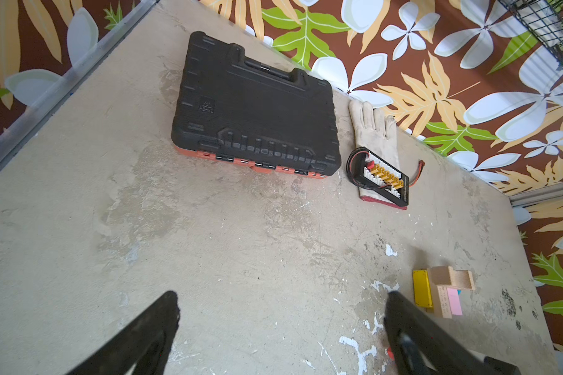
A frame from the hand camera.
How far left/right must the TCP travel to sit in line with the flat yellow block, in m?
0.265 metres to the right
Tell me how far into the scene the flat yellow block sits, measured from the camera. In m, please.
Roughly 0.390 metres
